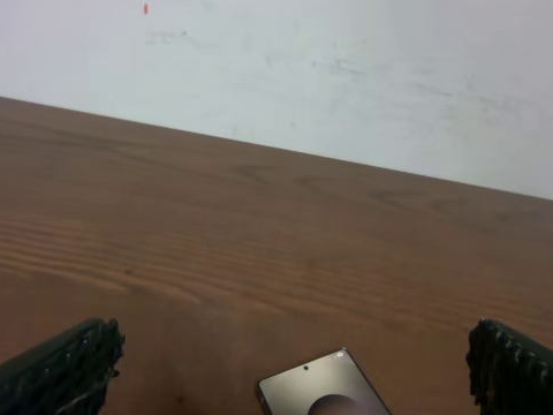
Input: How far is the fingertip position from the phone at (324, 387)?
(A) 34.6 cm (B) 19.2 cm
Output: B
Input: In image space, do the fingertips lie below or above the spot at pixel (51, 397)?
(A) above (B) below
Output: A
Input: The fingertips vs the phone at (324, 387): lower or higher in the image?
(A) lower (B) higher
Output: B
